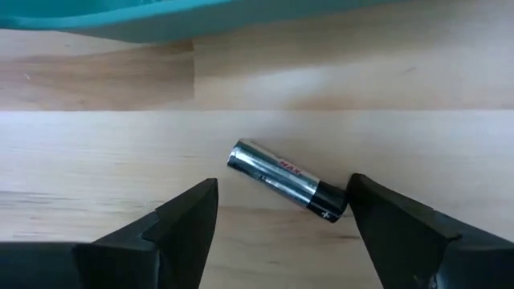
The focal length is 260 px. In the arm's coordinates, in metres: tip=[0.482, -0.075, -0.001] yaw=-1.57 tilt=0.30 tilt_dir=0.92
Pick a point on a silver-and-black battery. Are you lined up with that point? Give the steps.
Silver-and-black battery: pixel (287, 181)
Spot straight below the gripper: (284, 190)
Gap right in the image ≈ 0.002 m
Gap up in the image ≈ 0.007 m
Image right, in the arm's axes = (cos(yaw), sin(yaw)) = (cos(-1.57), sin(-1.57)) = (0.001, -1.000)
Image up, in the arm's axes = (-sin(yaw), cos(yaw)) = (1.000, 0.001)
Move = gap right × image right + gap up × image up = 0.002 × (0.001, -1.000) + 0.007 × (1.000, 0.001) = (0.007, -0.002) m
Target = tip + move = (0.482, -0.075) + (0.007, -0.002) = (0.489, -0.077) m
Length of the move = √(0.007² + (-0.002)²) = 0.007 m
Lined up (within 0.02 m)? 0.007 < 0.02, so yes
